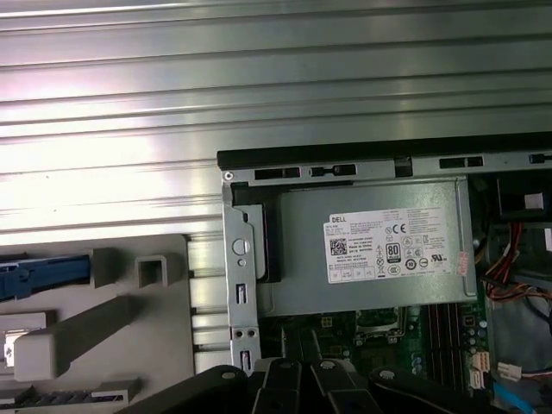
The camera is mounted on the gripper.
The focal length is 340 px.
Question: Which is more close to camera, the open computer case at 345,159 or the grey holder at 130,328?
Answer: open computer case

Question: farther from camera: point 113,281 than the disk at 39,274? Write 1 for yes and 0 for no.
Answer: 1

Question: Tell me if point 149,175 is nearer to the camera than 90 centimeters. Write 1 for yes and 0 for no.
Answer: 1

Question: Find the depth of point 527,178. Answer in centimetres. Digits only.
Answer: 21.9

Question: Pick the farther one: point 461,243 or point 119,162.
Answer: point 119,162

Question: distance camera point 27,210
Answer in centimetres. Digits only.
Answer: 36.8

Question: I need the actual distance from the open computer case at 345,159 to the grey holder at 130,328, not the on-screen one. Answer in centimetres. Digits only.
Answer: 29.3

